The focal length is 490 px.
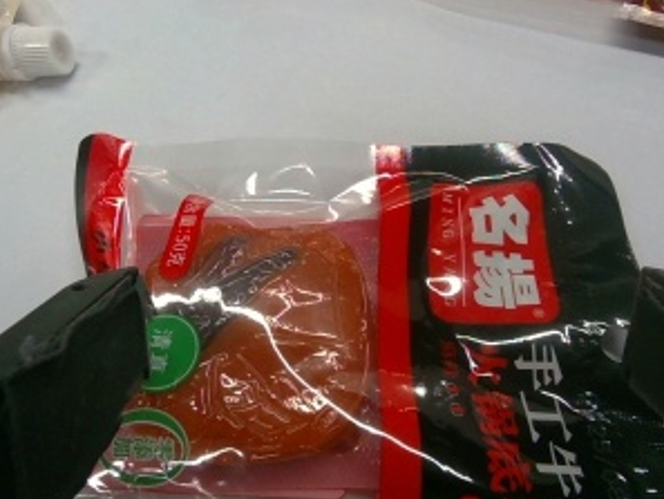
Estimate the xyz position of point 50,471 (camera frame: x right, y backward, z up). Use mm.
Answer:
(-35, -61, -28)

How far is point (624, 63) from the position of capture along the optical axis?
0.17 metres

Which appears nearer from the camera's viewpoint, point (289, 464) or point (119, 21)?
point (289, 464)

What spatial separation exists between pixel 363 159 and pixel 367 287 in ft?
0.15

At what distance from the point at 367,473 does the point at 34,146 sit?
0.524 ft

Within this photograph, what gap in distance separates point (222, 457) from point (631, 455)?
88 mm

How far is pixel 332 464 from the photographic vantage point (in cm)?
10.3

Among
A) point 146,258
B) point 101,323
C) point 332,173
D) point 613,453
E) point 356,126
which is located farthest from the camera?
point 356,126

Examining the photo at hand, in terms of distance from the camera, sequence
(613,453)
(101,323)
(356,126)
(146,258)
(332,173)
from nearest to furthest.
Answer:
(101,323) < (613,453) < (146,258) < (332,173) < (356,126)

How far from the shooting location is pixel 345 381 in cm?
10.6

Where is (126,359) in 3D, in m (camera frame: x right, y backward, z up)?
(-0.033, -0.079, -0.018)

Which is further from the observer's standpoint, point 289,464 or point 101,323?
point 289,464

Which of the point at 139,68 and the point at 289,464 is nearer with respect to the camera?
the point at 289,464

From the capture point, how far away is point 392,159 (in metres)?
0.14

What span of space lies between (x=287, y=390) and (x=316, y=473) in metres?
0.02

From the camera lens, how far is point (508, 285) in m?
0.12

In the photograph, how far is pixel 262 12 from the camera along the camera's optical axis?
0.661ft

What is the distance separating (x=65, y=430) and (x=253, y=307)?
52 mm

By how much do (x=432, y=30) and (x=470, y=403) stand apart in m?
0.14

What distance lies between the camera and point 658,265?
134 mm

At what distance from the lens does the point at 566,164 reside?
0.14 m

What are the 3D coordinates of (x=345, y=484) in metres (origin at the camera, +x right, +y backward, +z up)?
(0.003, -0.102, -0.050)

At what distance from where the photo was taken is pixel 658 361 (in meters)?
0.08
